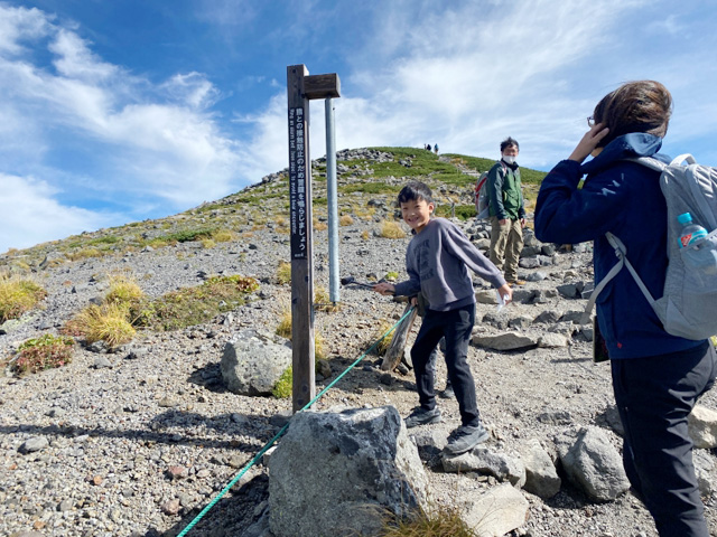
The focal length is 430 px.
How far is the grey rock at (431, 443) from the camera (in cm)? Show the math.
Edges: (410, 435), (448, 435)
Actual span ≈ 30.9 cm
Span in the image = 448 − 410 = 38 px
Distance from the camera = focal length × actual span / span in the image = 430 × 30.9 / 38 = 349.7 cm
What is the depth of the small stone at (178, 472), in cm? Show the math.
Edges: (165, 473), (188, 470)
Actual span ≈ 19.1 cm
Span in the image = √((188 − 165)² + (473 − 470)²) = 23 px
Distance from the camera = focal length × actual span / span in the image = 430 × 19.1 / 23 = 357.1 cm
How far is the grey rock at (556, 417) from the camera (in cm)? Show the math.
Edges: (536, 419), (572, 417)
Actual span ≈ 33.8 cm
Span in the image = √((572 − 536)² + (419 − 417)²) = 36 px
Distance from the camera = focal length × actual span / span in the image = 430 × 33.8 / 36 = 403.7 cm
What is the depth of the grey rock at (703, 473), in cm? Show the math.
Edges: (701, 449), (709, 495)
Actual span ≈ 33.8 cm
Span in the image = √((709 − 701)² + (495 − 449)²) = 47 px
Distance from the camera = focal length × actual span / span in the image = 430 × 33.8 / 47 = 309.2 cm
